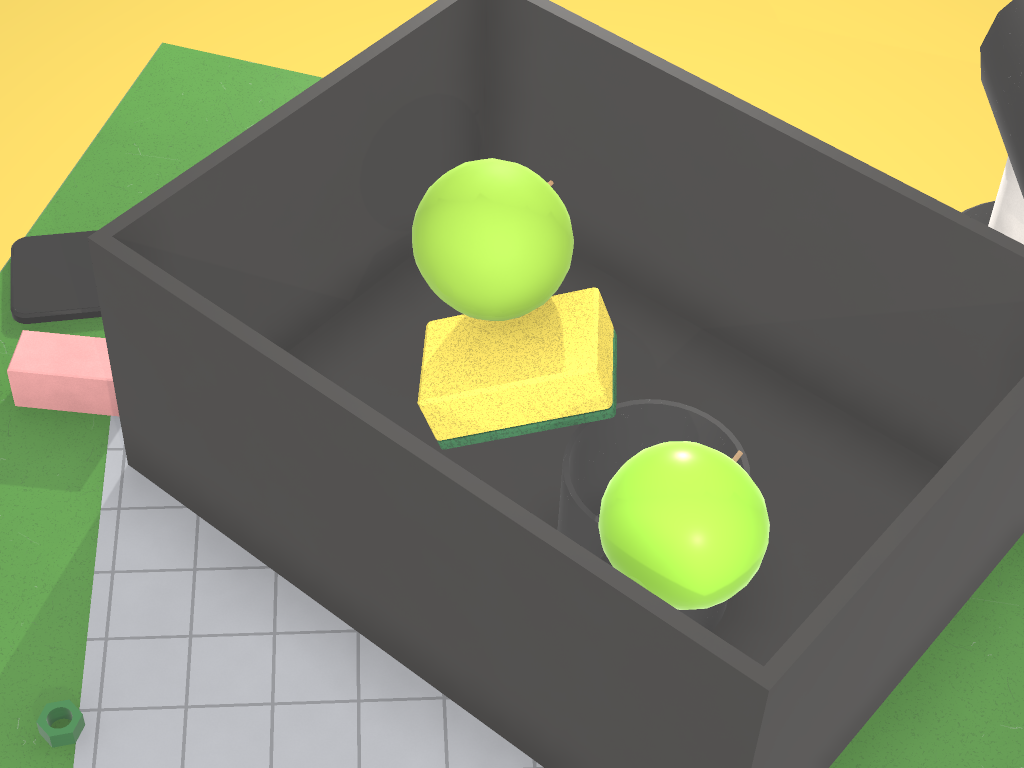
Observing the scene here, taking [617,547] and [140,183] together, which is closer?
[617,547]

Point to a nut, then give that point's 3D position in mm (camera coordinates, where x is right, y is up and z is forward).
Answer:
(56, 714), at (-223, -162, 942)

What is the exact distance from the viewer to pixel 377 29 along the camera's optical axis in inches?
93.84

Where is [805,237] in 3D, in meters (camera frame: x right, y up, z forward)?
(0.158, 0.079, 1.037)

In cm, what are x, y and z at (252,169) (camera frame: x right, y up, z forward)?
(-13.5, 11.1, 99.8)

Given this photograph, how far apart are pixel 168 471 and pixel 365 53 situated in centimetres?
24.8

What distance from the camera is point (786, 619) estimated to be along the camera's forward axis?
3.270 ft

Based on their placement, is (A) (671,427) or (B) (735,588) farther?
(A) (671,427)

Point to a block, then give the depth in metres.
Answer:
[62,373], 1.060 metres

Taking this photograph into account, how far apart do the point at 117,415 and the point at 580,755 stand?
13.63 inches

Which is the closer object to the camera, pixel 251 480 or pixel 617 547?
pixel 617 547

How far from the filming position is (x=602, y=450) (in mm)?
986

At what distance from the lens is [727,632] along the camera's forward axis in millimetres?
990

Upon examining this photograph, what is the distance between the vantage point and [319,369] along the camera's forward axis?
1.11 meters

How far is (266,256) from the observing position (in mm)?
1049

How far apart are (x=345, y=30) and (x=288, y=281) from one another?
53.47 inches

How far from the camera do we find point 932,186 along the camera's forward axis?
2215 mm

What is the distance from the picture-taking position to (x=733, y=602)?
1003 mm

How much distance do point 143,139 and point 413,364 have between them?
0.882 ft
